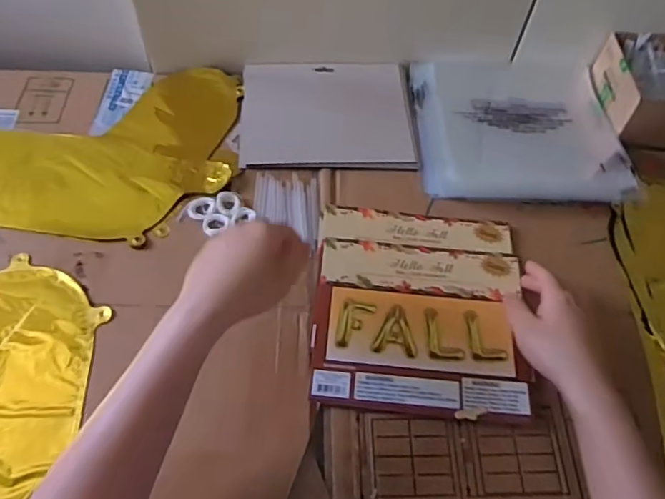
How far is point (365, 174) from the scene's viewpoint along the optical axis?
63.6cm

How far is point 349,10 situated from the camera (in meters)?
0.683

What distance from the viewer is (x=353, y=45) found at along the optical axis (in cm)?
70.7

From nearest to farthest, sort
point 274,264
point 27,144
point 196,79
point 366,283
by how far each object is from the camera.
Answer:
1. point 274,264
2. point 366,283
3. point 27,144
4. point 196,79

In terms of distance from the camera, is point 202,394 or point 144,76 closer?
point 202,394

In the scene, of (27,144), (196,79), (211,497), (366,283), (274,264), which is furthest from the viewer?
(196,79)

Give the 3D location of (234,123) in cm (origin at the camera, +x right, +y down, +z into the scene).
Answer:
(-11.7, -15.2, 66.7)

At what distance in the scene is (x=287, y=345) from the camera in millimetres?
518

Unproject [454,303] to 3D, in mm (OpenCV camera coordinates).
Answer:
(118, 52, 539)

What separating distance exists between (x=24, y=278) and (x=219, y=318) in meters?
0.278

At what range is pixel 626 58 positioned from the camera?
27.13 inches

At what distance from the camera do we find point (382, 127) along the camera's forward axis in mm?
669

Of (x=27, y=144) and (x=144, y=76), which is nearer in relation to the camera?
(x=27, y=144)

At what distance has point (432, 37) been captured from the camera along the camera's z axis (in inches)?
27.71

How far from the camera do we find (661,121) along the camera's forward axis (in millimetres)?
657

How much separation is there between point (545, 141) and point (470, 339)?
0.924 ft

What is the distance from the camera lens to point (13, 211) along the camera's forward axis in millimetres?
585

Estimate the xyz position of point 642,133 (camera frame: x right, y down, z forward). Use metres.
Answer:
(0.368, -0.138, 0.659)

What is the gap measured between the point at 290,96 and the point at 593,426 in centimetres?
49.0

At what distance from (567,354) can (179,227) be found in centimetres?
38.7

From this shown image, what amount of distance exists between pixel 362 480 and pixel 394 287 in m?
0.179

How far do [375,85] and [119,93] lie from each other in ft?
1.046

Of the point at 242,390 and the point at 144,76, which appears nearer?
the point at 242,390
